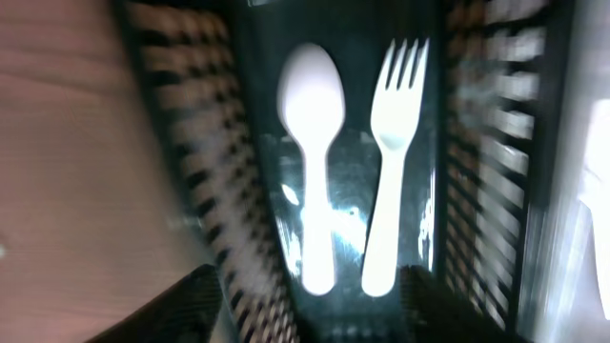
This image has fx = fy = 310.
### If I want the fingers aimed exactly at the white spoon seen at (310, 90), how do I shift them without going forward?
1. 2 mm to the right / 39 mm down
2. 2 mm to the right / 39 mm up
2

